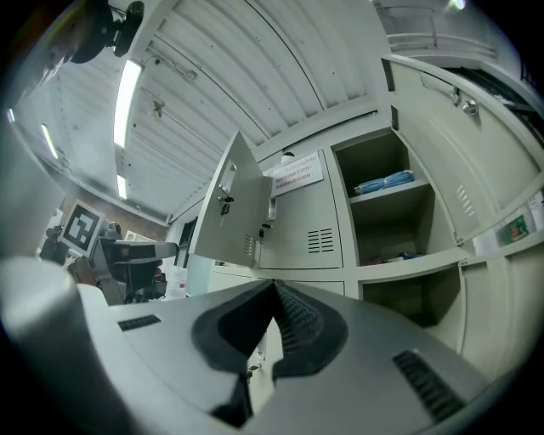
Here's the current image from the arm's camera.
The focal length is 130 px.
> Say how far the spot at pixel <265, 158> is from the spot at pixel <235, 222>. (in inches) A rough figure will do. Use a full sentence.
Measured point to point, the spot at pixel <265, 158> and the spot at pixel <235, 222> are 56 in apart.
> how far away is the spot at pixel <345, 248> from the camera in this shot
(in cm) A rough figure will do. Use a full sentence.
Looking through the camera, the spot at pixel <345, 248> is about 28 cm away.
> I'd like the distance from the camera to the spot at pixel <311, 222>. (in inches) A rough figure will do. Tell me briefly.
The spot at pixel <311, 222> sits 14 in from the camera.
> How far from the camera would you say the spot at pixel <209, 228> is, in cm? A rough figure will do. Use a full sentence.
The camera sees the spot at pixel <209, 228> at a depth of 26 cm.
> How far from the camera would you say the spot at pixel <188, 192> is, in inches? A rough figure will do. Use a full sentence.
The estimated depth of the spot at pixel <188, 192> from the camera is 104 in.
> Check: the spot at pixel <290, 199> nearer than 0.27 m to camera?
No
